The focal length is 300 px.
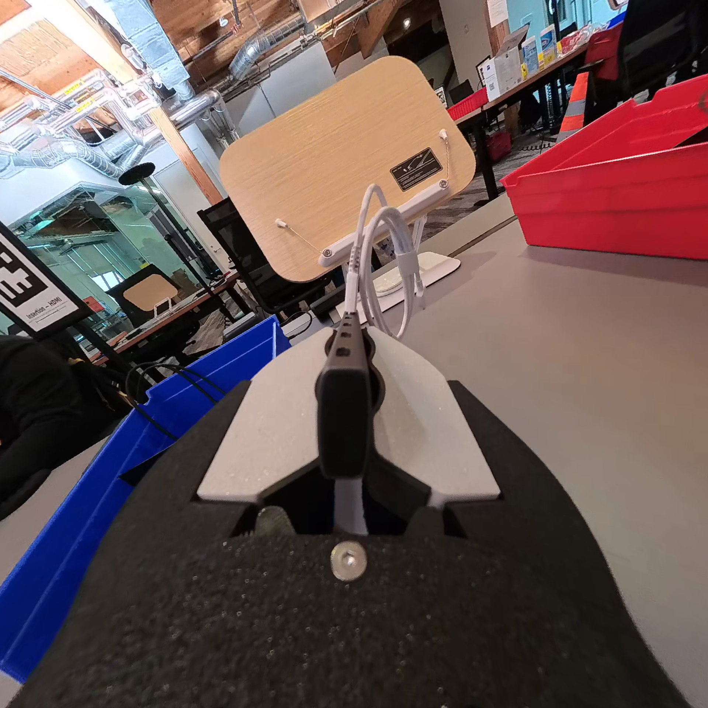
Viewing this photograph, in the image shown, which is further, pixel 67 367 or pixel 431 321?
pixel 67 367

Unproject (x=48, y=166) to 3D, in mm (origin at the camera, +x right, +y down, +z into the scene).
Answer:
(-3811, -2339, 3706)

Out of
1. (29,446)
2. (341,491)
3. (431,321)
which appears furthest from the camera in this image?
(29,446)

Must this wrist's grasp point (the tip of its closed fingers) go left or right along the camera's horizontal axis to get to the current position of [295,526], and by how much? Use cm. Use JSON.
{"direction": "left", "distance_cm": 4.0}

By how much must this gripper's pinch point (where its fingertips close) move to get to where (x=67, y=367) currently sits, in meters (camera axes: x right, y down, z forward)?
(-0.903, 0.054, 0.794)

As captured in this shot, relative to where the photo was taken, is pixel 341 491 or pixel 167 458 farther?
pixel 341 491

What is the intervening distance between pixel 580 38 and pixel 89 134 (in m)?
5.856

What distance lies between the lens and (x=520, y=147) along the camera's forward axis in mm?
4147

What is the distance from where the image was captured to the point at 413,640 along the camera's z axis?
0.041 meters

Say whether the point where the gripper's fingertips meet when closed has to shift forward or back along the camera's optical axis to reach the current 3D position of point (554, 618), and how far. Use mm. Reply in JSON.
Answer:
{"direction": "back", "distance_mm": 100}

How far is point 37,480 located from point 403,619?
3.260 feet

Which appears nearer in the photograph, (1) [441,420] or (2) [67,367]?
(1) [441,420]

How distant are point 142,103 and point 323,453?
533.5 cm

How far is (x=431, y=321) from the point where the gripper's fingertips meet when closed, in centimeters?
28.4

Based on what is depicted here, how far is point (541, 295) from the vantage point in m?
0.335

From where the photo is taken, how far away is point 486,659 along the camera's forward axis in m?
0.039

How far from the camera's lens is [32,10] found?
2542 millimetres

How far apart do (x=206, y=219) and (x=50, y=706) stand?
1.798 metres

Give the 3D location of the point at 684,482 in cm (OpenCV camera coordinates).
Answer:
(17.5, 6.8, 15.7)

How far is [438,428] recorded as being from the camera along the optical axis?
0.256 ft

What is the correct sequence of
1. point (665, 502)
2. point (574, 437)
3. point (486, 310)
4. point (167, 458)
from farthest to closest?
point (486, 310), point (574, 437), point (665, 502), point (167, 458)

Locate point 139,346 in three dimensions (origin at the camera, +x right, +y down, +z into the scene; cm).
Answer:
(-174.7, -6.2, 242.4)

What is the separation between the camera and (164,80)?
10.947ft

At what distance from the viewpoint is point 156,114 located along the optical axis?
12.450ft

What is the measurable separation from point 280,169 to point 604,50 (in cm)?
295.0

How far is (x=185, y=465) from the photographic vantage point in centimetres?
6.8

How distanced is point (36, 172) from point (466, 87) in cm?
597.0
